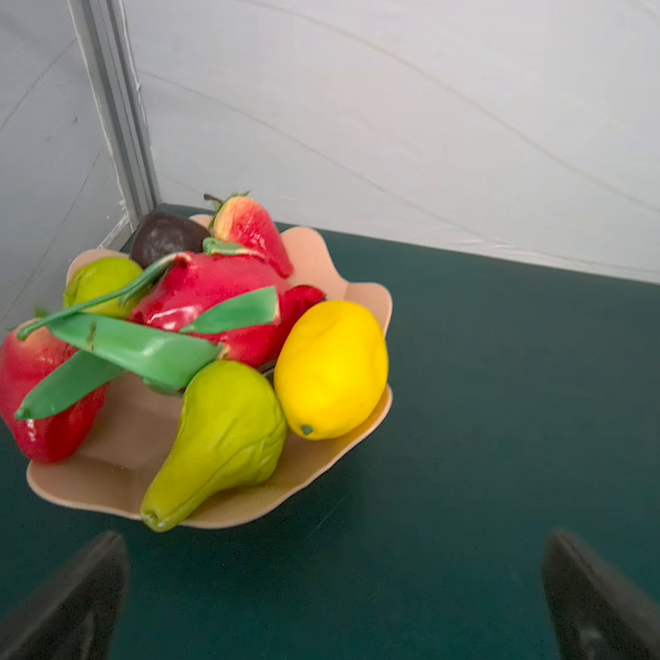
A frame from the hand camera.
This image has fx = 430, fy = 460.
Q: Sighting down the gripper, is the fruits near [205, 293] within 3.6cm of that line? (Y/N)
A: N
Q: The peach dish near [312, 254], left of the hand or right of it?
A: Left
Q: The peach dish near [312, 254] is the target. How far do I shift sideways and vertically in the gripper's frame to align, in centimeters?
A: Left by 1.6cm, then down by 2.6cm
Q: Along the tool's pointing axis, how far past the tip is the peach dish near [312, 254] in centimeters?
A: 28.5cm
